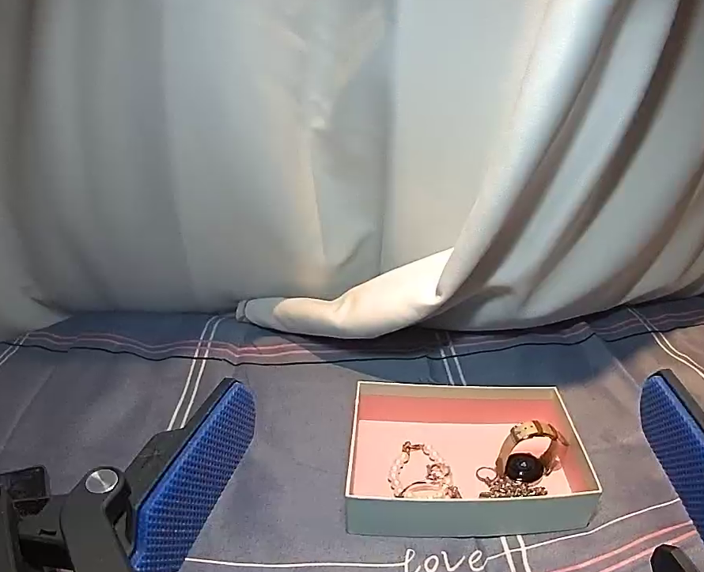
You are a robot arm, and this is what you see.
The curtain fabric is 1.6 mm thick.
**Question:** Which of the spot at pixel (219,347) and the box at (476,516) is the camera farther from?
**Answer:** the spot at pixel (219,347)

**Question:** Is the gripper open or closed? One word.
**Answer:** Open

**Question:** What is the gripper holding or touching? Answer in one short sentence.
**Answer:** The gripper isn't holding anything.

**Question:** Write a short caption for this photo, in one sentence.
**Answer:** An open box with a watch and bracelets sits on patterned fabric in front of a pale curtain.

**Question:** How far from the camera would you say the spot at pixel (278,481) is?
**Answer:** 40.5 centimetres

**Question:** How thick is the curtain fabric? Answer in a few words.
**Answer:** 1.6 mm

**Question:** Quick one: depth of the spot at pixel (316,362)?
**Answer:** 57.7 centimetres

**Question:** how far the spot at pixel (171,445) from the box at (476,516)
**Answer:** 30.2 centimetres

